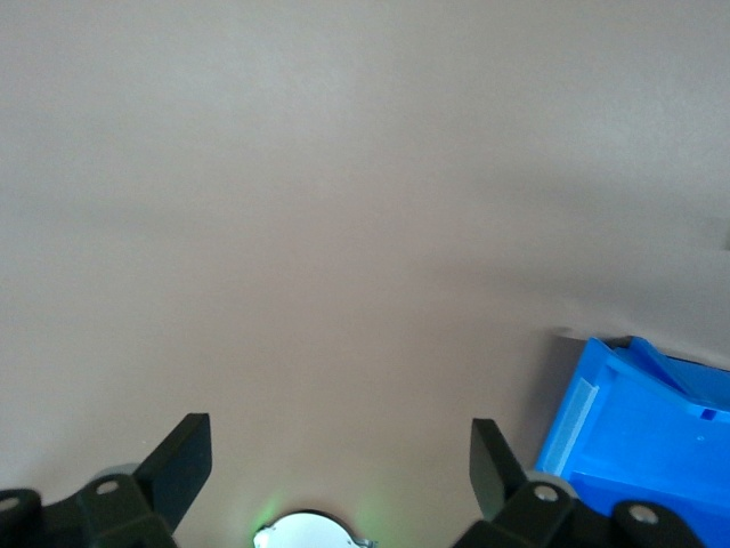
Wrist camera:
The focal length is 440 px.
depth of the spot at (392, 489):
66.9 cm
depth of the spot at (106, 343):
64.6 cm
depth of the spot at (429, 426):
62.6 cm
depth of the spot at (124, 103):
53.3 cm
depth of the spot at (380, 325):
58.6 cm
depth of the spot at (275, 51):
49.4 cm
